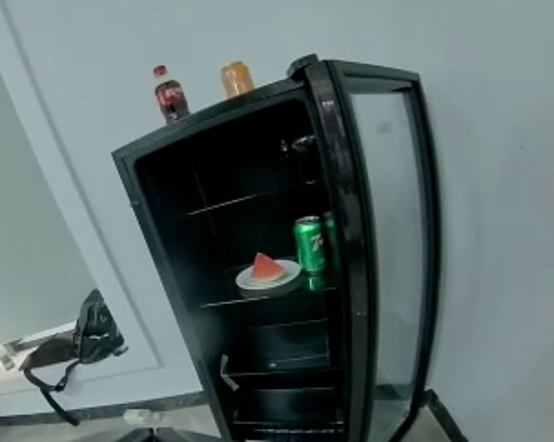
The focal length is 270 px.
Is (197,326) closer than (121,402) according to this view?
Yes

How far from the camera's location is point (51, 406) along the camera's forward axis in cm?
85.4

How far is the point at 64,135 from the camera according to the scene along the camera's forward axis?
746mm

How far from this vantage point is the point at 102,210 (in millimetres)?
825

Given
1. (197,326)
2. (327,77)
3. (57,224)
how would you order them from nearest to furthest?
(327,77), (197,326), (57,224)

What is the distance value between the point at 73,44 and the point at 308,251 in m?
0.944

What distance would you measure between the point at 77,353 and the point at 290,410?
3.077 ft

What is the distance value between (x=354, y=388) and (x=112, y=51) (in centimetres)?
112.7

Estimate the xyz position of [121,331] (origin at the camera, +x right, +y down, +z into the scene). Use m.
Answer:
(-0.615, 0.445, 0.934)

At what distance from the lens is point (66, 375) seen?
86.9cm

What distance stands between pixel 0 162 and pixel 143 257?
27.91 inches

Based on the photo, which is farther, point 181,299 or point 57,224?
point 57,224

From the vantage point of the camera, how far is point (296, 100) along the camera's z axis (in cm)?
48.4

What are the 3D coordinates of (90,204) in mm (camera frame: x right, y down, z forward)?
(-618, -87, 811)

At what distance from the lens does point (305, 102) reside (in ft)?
1.565

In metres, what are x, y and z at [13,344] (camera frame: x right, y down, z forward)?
(-1.355, 0.613, 0.898)

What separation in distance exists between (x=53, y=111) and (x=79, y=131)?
123 mm

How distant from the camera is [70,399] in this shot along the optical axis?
0.924 m

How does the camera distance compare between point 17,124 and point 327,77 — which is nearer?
point 327,77

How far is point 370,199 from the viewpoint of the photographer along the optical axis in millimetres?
482

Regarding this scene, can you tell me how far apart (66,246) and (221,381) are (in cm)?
80.6

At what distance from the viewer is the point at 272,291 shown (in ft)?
2.172

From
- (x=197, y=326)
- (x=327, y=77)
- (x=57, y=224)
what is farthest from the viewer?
(x=57, y=224)
